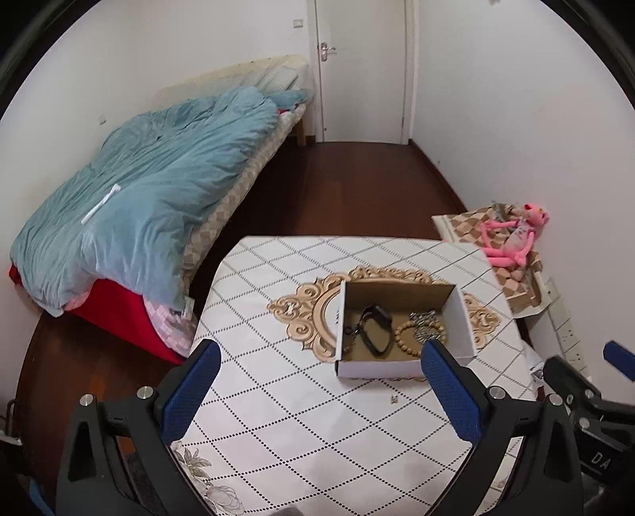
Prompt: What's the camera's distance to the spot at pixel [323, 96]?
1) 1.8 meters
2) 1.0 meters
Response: 1)

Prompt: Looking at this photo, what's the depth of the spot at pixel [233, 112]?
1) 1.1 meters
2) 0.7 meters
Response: 1)

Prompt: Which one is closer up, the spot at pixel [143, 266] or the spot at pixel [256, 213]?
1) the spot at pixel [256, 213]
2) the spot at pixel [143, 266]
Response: 2)

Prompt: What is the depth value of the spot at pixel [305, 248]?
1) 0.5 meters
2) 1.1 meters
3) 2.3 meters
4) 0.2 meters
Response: 1)

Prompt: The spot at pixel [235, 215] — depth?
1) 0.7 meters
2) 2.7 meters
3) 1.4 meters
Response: 3)

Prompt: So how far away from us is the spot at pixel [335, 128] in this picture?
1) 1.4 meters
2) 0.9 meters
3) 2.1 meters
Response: 3)

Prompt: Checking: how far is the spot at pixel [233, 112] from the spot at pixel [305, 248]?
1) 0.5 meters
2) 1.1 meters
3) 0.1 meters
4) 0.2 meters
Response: 2)

